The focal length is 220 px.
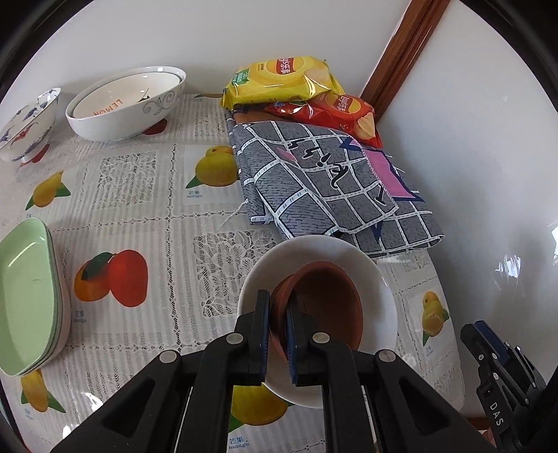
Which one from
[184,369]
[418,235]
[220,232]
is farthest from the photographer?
[418,235]

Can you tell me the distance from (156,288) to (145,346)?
0.051 meters

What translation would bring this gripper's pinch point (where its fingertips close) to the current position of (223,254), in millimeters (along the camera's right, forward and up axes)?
(-47, 63, 23)

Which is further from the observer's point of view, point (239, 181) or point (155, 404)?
point (239, 181)

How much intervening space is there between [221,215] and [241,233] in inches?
1.10

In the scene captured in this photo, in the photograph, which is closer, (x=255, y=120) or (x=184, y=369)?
(x=184, y=369)

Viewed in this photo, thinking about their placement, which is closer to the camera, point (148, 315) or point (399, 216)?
point (148, 315)

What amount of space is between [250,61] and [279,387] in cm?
49.4

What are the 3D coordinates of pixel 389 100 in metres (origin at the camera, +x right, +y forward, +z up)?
(0.286, 0.395, 0.356)

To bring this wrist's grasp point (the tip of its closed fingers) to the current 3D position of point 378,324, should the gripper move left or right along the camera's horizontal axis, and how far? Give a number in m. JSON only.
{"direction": "right", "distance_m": 0.082}

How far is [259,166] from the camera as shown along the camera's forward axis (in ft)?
0.637

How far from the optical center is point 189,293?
6.59 inches

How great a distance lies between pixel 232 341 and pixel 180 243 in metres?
0.137

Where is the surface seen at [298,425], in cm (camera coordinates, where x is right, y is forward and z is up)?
(2.0, 13.4, -15.7)

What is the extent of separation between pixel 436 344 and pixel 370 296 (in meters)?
0.178

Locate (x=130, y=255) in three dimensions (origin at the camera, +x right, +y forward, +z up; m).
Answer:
(-0.134, 0.165, -0.012)

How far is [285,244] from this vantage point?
146mm

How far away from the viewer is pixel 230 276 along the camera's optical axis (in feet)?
0.610

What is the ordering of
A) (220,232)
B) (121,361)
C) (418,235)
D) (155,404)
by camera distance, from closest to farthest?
(155,404), (121,361), (220,232), (418,235)

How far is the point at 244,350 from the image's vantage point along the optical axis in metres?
0.073

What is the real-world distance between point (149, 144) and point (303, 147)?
0.657 ft

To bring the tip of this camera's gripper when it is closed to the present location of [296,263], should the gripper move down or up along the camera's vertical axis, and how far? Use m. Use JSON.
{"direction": "up", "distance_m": 0.019}

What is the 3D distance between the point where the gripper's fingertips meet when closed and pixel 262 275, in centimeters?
1.7

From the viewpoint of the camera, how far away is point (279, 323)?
0.332ft

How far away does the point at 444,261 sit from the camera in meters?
0.355

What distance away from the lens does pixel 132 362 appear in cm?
12.5

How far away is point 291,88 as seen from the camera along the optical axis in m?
0.254
